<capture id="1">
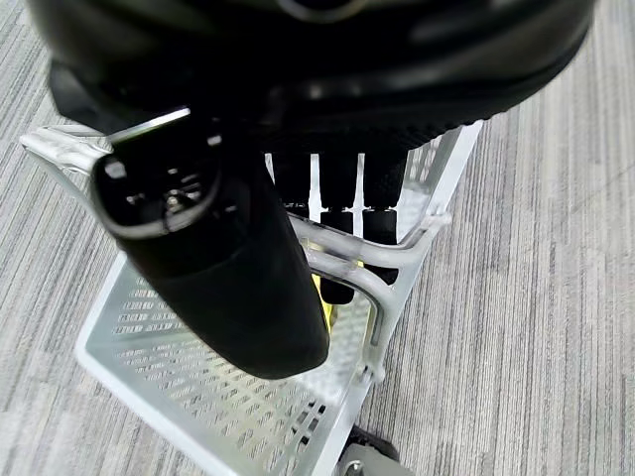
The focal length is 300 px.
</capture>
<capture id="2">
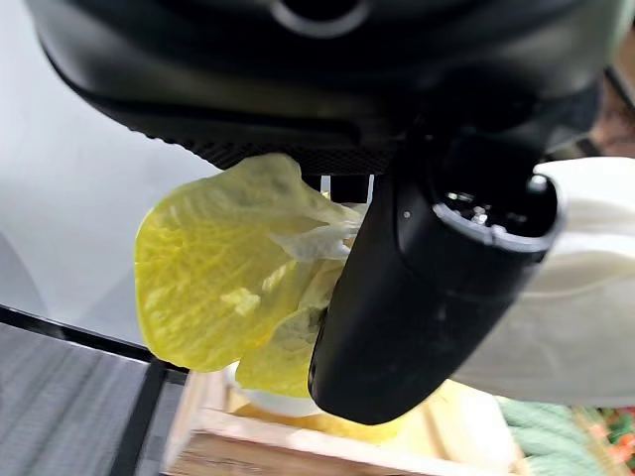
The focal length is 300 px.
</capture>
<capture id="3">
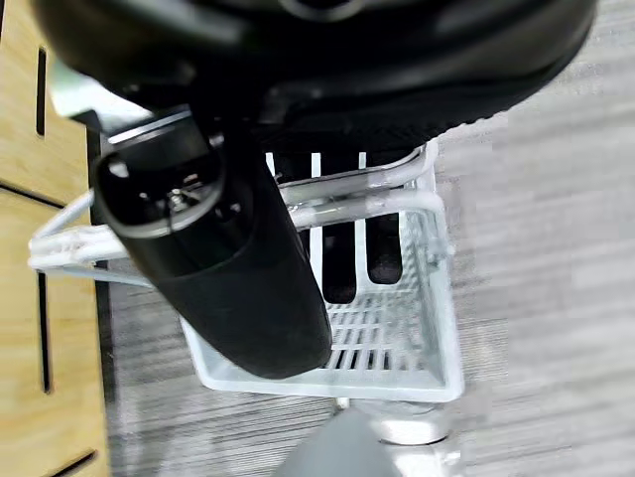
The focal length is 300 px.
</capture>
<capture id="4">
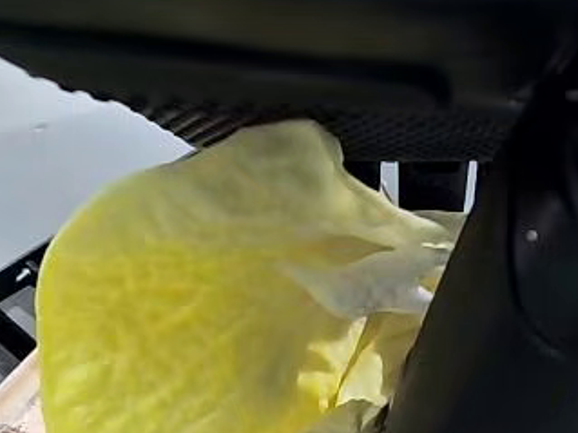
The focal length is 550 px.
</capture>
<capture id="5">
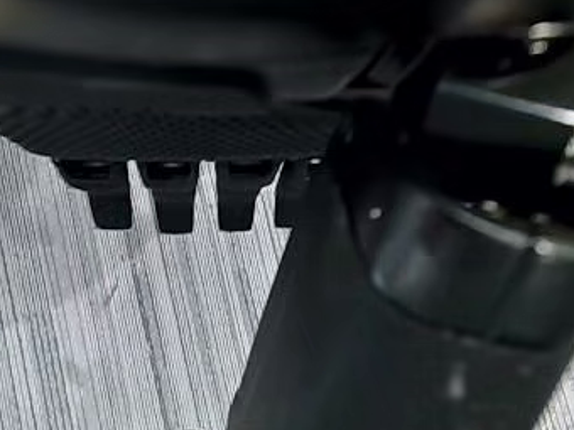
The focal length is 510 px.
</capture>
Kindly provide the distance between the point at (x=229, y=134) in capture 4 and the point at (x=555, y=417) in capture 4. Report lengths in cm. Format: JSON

{"estimate_cm": 5.9}

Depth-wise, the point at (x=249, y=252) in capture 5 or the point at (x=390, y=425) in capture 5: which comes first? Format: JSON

{"estimate": "point at (x=390, y=425) in capture 5"}

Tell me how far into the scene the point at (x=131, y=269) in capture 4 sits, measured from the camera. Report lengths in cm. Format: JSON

{"estimate_cm": 9.7}

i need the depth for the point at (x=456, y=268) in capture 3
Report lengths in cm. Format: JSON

{"estimate_cm": 59.1}

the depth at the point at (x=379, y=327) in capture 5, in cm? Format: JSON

{"estimate_cm": 5.2}

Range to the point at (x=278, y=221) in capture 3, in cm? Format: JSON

{"estimate_cm": 5.9}

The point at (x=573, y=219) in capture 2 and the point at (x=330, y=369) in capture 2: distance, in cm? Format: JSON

{"estimate_cm": 7.4}

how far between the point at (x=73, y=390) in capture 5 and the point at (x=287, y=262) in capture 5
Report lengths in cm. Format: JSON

{"estimate_cm": 57.6}

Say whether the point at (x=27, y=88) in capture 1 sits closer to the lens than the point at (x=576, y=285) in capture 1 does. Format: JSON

{"estimate": false}

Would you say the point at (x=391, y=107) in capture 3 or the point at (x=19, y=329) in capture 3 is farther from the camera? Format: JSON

{"estimate": "point at (x=19, y=329) in capture 3"}

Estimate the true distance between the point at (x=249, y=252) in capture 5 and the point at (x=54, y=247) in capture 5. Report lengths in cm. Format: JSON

{"estimate_cm": 23.5}

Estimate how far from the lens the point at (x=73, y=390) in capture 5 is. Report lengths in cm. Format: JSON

{"estimate_cm": 54.8}

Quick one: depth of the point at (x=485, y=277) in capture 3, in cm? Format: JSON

{"estimate_cm": 58.2}

